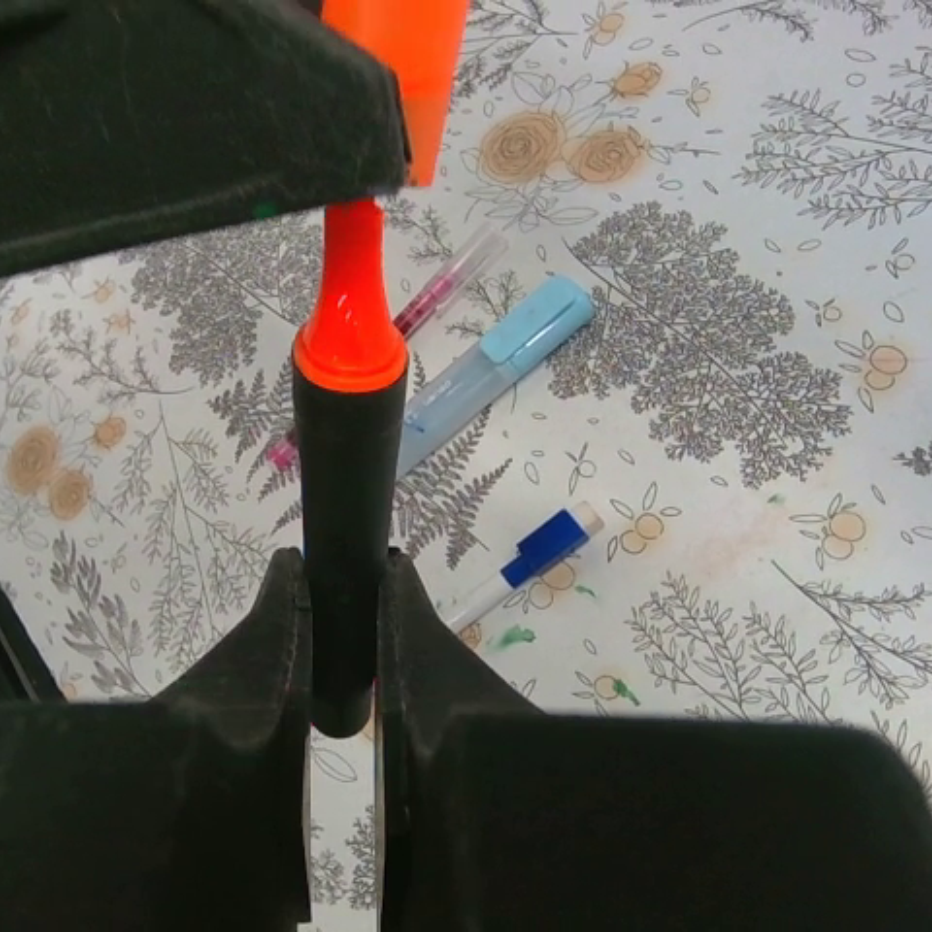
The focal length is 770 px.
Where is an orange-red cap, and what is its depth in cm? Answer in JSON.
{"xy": [350, 348], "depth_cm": 10.0}
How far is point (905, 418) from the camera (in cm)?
24.7
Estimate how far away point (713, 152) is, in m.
0.305
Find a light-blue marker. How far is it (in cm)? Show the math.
Location: (509, 350)
Opposite edges: (465, 354), (500, 394)
Size in pixels = √((500 - 465)² + (394 - 354)²) = 53 px
Actual size ≈ 2.1 cm
Depth = focal length × actual size / size in pixels = 770 × 2.1 / 53 = 30.5 cm
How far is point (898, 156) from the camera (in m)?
0.273
